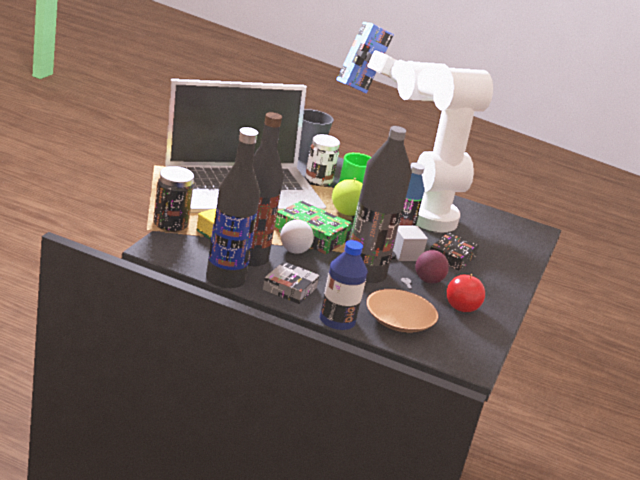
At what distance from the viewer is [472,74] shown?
213.9 cm

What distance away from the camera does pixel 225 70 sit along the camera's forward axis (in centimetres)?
486.7

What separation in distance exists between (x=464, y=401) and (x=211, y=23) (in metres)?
4.342

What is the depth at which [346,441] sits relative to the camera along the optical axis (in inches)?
62.32

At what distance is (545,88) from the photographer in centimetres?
471.2

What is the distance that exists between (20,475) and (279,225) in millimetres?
812

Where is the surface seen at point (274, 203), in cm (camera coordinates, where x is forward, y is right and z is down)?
(192.4, -8.6, -6.9)

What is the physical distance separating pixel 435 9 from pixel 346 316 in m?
3.325

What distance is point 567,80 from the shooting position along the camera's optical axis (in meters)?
4.647

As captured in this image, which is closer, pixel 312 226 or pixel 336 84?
pixel 312 226

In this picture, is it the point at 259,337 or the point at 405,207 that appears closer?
the point at 259,337

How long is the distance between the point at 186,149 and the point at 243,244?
510 mm

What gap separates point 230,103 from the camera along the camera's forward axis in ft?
7.497

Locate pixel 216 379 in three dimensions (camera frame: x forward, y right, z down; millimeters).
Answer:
(1633, -167, 225)

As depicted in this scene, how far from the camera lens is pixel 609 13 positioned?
14.619 ft

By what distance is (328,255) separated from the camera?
2.069 metres

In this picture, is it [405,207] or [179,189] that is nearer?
[179,189]
